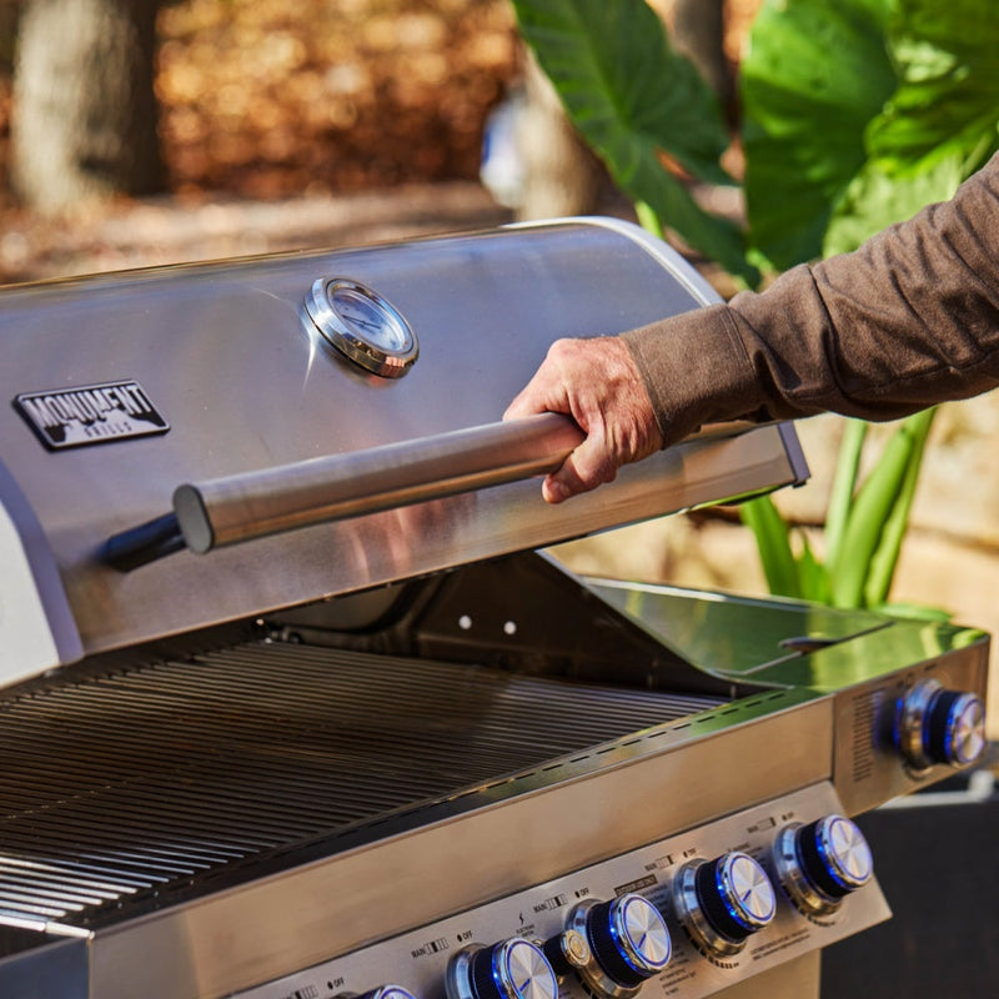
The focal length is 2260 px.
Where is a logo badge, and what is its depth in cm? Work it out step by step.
Location: (90, 415)
Endpoints: (21, 415), (159, 413)
Span in pixels = √((159 − 21)² + (415 − 413)²) = 138 px
True span ≈ 9.3 cm
Depth = focal length × true span / span in pixels = 2260 × 9.3 / 138 = 152.3 cm
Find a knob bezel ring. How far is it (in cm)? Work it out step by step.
Location: (698, 917)
Endpoints: (677, 872), (722, 957)
Span in pixels = √((722 − 677)² + (957 − 872)²) = 96 px
True span ≈ 7.1 cm
Depth = focal length × true span / span in pixels = 2260 × 7.1 / 96 = 167.1 cm
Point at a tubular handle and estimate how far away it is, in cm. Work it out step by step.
Location: (355, 483)
Endpoints: (105, 543), (749, 423)
Span in pixels = √((749 − 105)² + (543 − 423)²) = 655 px
True span ≈ 43.4 cm
Depth = focal length × true span / span in pixels = 2260 × 43.4 / 655 = 149.7 cm
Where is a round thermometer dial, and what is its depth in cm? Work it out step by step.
Location: (362, 326)
Endpoints: (312, 285), (411, 365)
Span in pixels = √((411 − 312)² + (365 − 285)²) = 127 px
True span ≈ 9.5 cm
Depth = focal length × true span / span in pixels = 2260 × 9.5 / 127 = 169.1 cm
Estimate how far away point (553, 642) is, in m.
1.961
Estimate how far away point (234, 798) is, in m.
1.646
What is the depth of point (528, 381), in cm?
173.9
